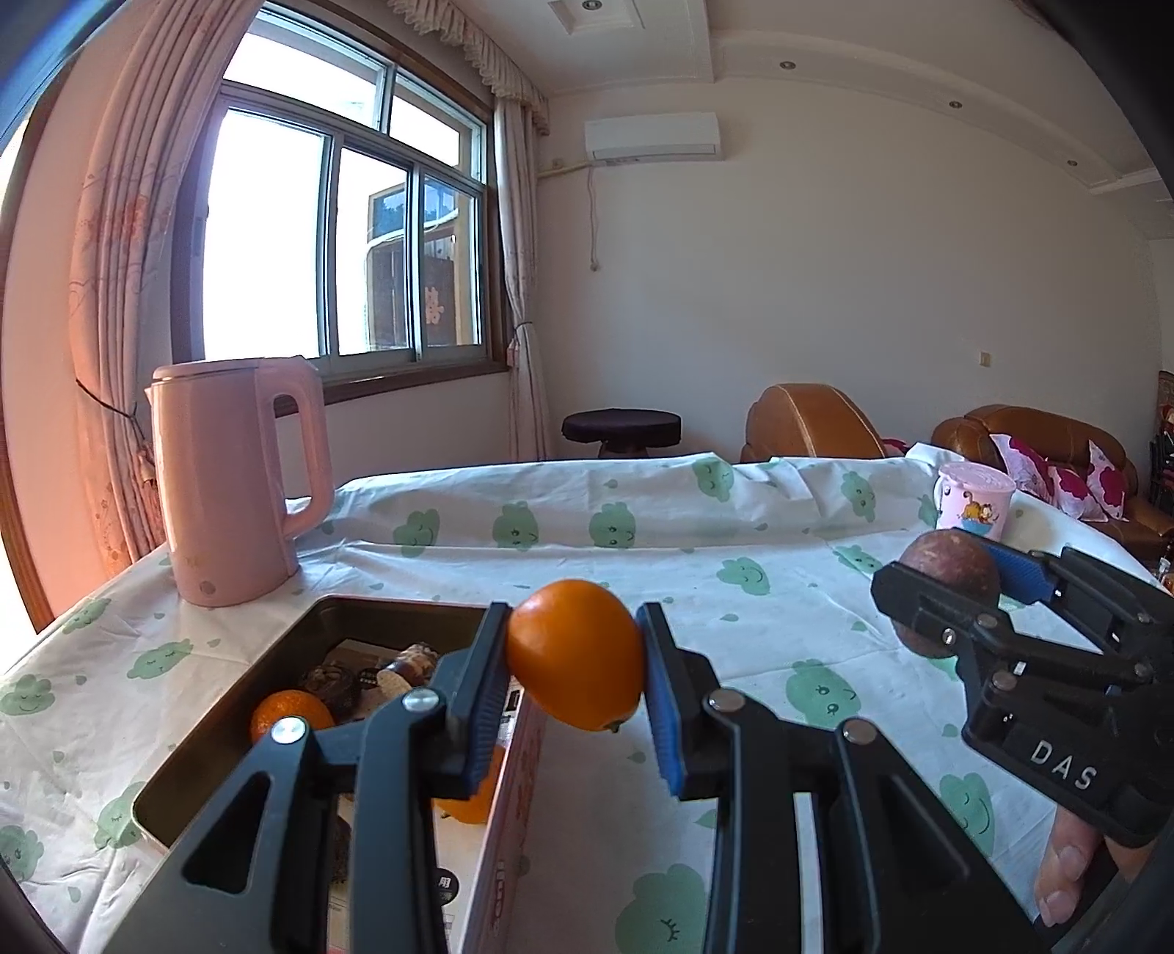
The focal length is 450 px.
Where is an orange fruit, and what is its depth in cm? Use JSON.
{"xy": [572, 641], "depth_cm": 9.7}
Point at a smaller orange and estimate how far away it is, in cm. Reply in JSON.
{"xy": [475, 813], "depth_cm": 14.5}
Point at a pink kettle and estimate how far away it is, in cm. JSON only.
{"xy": [230, 525], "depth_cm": 30.5}
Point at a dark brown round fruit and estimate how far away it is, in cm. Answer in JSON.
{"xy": [952, 558], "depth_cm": 10.7}
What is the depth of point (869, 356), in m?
2.054
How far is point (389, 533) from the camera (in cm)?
41.1
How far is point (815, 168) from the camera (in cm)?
176.5
